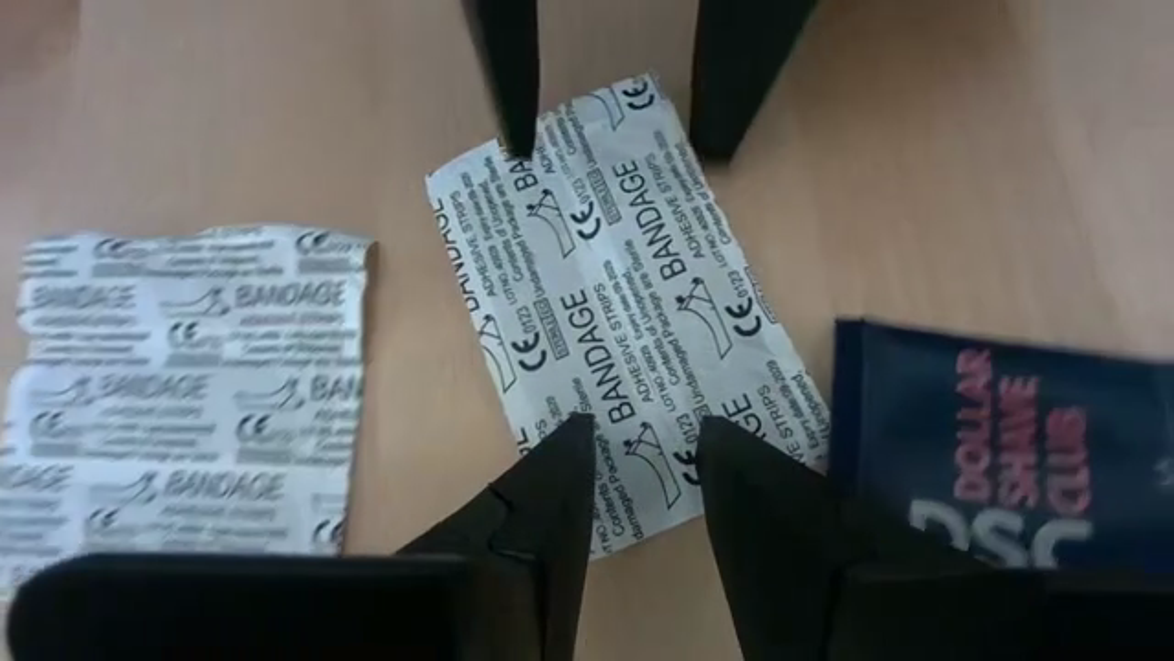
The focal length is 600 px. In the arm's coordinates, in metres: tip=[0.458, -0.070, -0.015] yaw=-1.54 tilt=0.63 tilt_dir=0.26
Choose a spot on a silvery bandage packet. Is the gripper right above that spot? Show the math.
Silvery bandage packet: at (633, 336)
Going straight down, the gripper lands at: (647, 439)
Offset right in the image ~ -0.002 m
Offset up in the image ~ 0.020 m
Image right, in the arm's axes = (cos(yaw), sin(yaw)) = (cos(-1.54), sin(-1.54)) = (0.031, -1.000)
Image up, in the arm's axes = (-sin(yaw), cos(yaw)) = (1.000, 0.031)
Move = offset right * image right + offset up * image up = -0.002 * (0.031, -1.000) + 0.020 * (1.000, 0.031) = (0.020, 0.003) m
New position = tip + move = (0.458, -0.070) + (0.020, 0.003) = (0.478, -0.067) m
Length of the move = sqrt(0.020**2 + 0.003**2) = 0.02022 m
Lined up (within 0.02 m)? 0.02022 >= 0.02, so no
